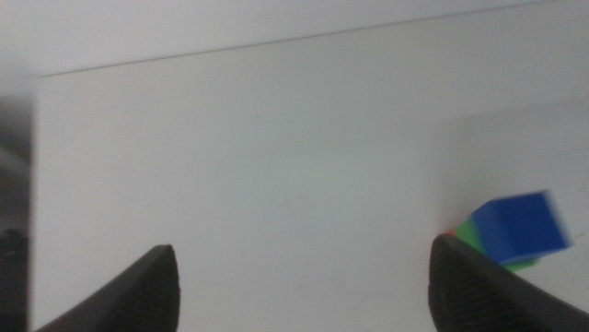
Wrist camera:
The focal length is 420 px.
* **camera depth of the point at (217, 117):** 56 cm.
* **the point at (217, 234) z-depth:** 50 cm.
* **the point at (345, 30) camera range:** 62 cm.
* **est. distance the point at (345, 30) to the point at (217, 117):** 23 cm.
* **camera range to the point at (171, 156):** 54 cm.
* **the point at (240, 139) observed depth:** 55 cm.
